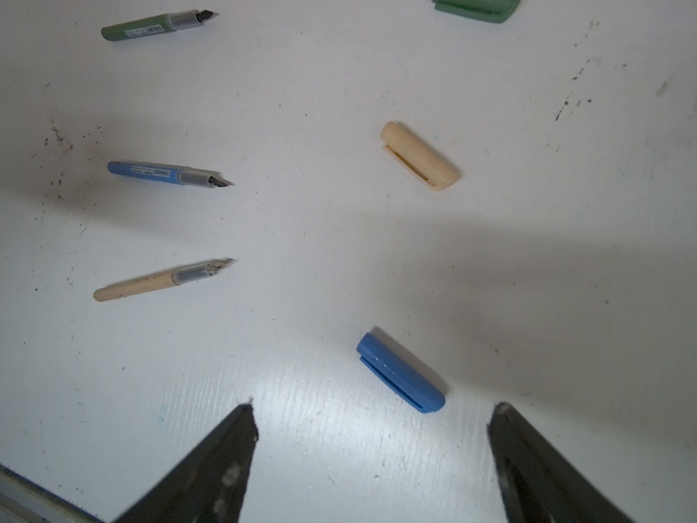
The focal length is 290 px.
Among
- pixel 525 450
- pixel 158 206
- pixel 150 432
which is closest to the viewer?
pixel 525 450

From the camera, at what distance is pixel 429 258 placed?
0.183 meters

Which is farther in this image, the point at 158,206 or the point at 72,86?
the point at 72,86

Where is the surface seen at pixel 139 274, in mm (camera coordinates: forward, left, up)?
(253, 168, -9)

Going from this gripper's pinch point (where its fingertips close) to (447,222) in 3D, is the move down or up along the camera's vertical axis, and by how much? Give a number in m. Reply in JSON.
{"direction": "up", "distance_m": 0.071}

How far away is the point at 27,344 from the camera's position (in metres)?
0.282

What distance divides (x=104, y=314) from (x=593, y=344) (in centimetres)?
35.1

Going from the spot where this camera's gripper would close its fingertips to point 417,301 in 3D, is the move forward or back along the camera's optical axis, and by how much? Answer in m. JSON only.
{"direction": "forward", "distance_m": 0.087}

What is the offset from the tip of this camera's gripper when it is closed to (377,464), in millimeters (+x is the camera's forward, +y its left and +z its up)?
(84, -11, -67)

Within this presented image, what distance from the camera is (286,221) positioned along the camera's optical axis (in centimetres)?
21.7

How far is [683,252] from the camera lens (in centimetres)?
14.1

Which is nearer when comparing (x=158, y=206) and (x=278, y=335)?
(x=278, y=335)

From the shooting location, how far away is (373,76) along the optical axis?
8.26 inches

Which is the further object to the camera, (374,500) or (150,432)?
(150,432)

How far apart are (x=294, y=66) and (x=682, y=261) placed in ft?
0.913

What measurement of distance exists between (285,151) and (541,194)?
0.178 m

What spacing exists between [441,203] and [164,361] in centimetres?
23.1

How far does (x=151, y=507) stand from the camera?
2.42 inches

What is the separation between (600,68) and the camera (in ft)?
0.536

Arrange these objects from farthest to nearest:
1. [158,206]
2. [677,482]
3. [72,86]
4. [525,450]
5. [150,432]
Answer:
[72,86], [158,206], [150,432], [677,482], [525,450]

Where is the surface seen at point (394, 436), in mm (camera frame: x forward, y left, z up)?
(178, -29, -99)

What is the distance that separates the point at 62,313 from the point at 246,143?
0.212 m

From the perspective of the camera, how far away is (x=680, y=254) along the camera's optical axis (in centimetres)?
14.2

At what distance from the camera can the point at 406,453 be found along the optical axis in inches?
6.87

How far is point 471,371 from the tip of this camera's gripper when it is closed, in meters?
0.099

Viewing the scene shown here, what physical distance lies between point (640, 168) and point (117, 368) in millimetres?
381

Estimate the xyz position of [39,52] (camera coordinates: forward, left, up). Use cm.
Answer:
(33.2, 32.2, 20.5)
